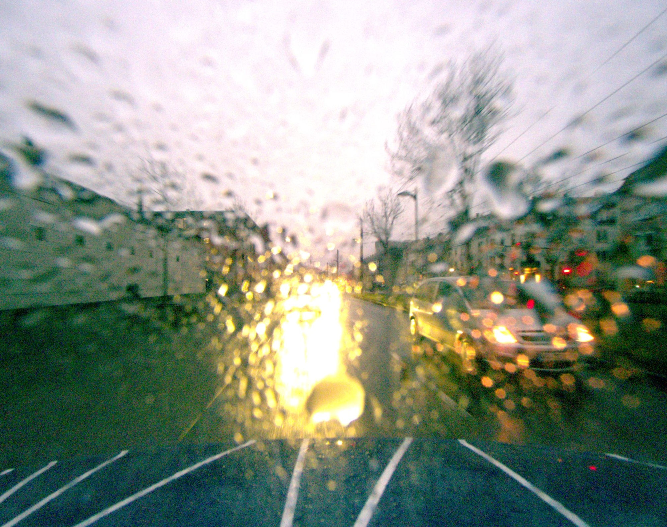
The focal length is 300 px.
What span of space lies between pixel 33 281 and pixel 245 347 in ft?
39.2

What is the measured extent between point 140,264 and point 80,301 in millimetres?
6053

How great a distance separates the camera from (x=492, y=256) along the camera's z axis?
2647 inches

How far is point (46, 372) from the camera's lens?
4.85m

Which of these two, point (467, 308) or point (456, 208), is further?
point (456, 208)

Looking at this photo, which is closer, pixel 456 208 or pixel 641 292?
pixel 456 208

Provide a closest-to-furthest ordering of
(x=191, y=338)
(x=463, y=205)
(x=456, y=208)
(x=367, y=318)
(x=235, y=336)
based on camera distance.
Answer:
(x=191, y=338), (x=235, y=336), (x=463, y=205), (x=456, y=208), (x=367, y=318)

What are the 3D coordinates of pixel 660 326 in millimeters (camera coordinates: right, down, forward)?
(9874, 1977, 10047)

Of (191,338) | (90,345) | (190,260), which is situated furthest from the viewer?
(190,260)

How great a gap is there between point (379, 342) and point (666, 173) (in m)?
45.7

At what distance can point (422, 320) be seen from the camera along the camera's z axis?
701 centimetres

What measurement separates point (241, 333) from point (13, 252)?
10641 mm

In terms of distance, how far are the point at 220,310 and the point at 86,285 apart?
7.31 metres

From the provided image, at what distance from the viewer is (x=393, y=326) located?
36.5 feet

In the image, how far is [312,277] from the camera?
47.5 ft

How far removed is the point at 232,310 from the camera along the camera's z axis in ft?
54.2

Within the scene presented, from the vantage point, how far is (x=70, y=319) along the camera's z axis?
11.4m

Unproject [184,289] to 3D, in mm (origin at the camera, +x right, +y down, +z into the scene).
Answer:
(-14387, 2514, 27786)

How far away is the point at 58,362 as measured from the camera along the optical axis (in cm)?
550

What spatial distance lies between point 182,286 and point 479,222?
66923mm

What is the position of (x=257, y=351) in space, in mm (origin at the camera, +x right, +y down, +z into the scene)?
(-1919, 2215, 7310)

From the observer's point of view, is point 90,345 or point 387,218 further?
point 387,218

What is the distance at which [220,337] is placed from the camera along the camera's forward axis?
888cm
